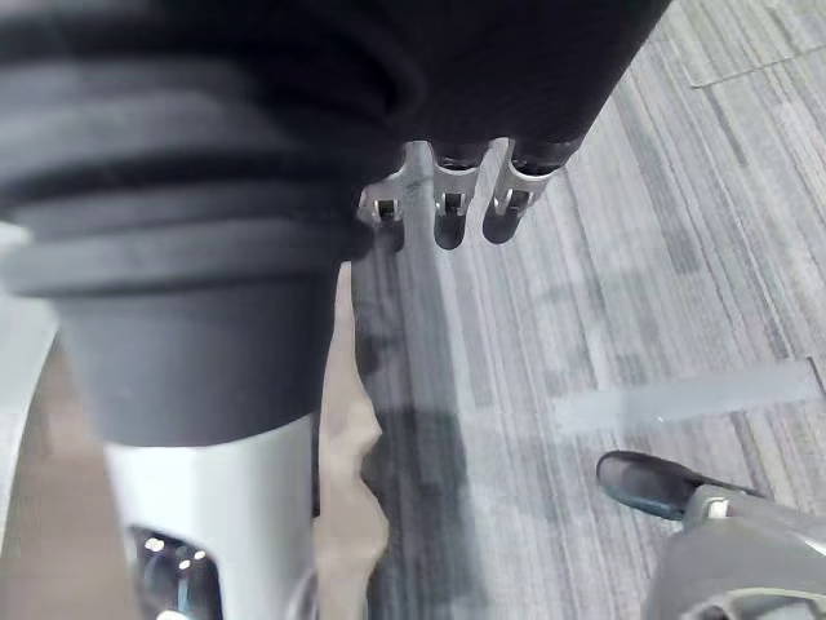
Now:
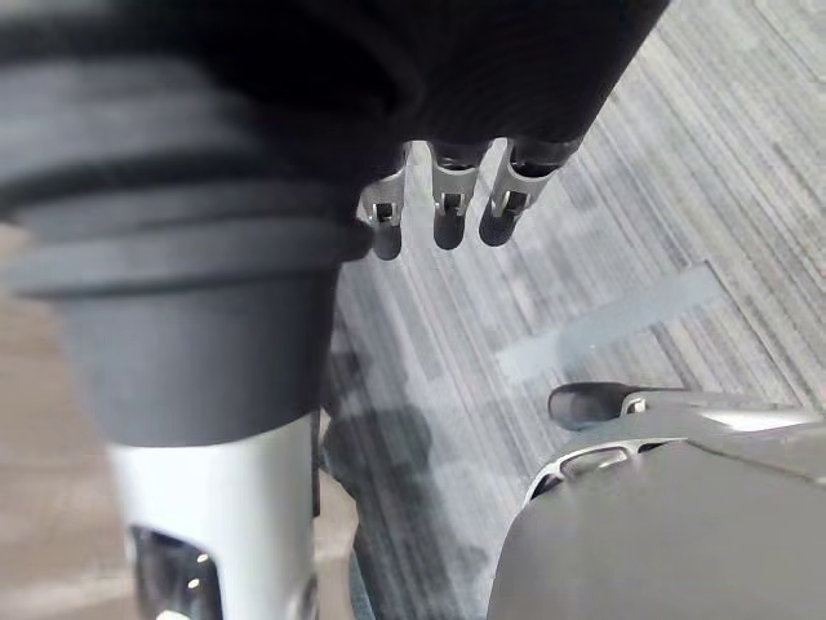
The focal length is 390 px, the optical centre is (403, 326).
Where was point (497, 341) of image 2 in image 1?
[557, 387]
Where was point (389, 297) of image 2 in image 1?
[454, 315]
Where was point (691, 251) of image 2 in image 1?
[795, 342]
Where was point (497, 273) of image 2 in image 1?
[574, 318]
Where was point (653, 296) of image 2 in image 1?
[742, 382]
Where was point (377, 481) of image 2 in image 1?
[403, 493]
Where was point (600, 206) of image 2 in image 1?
[703, 271]
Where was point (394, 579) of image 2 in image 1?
[398, 594]
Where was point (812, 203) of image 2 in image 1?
out of view
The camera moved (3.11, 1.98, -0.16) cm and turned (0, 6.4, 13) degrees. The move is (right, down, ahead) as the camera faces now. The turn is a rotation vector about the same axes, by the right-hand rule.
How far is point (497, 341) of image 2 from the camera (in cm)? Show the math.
Match in image 1: (557, 387)
Lens distortion: small
Without the rotation = (557, 387) rotated by (0, -6.4, -13) degrees = (518, 355)
Parallax in x = 518 - 497 = 21 px
Pixels from centre = 518 - 403 = 115 px
Depth = (focal length × move right - pixels from centre × move ahead) / parallax = (390 × 3.11 - 115 × (-0.16)) / 21 = (1212.9 - (-18.4)) / 21 = 1231.3 / 21 = 58.6 cm
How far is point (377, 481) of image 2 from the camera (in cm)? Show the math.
Match in image 1: (403, 493)
Lens distortion: small
Without the rotation = (403, 493) rotated by (0, -6.4, -13) degrees = (397, 494)
Parallax in x = 397 - 377 = 20 px
Pixels from centre = 397 - 403 = -6 px
Depth = (focal length × move right - pixels from centre × move ahead) / parallax = (390 × 3.11 - (-6) × (-0.16)) / 20 = (1212.9 - 0.96) / 20 = 1211.94 / 20 = 60.6 cm
